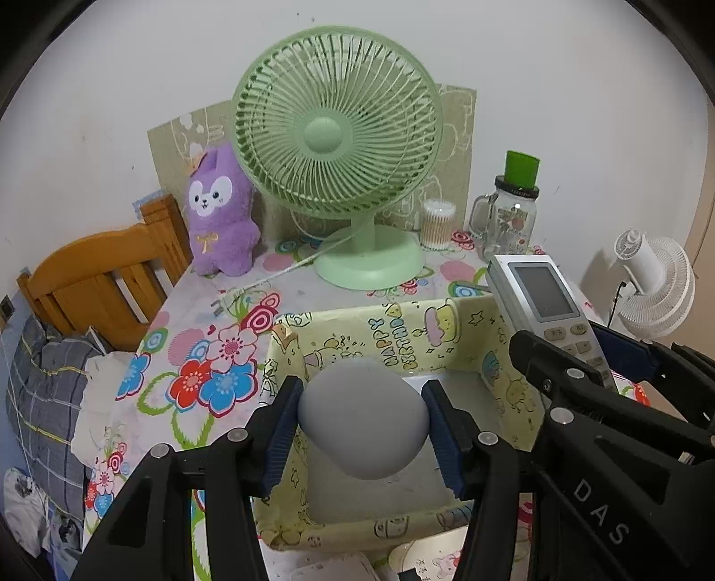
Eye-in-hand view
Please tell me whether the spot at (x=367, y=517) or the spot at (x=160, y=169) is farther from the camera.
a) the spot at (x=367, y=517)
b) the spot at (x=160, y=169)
b
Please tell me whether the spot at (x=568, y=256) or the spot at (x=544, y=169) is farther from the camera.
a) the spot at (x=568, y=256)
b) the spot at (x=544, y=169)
a
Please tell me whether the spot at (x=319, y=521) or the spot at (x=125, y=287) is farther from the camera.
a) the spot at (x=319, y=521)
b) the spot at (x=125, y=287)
b
